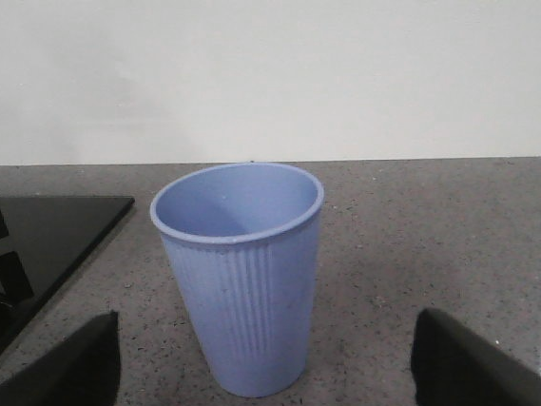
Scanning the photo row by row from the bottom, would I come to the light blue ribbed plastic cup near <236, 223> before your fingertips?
no

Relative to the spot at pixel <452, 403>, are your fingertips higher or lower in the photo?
higher

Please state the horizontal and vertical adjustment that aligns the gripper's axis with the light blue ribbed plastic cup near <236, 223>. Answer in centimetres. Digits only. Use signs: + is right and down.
(-1.8, 2.6)

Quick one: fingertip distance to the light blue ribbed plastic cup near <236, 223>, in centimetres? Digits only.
15.3

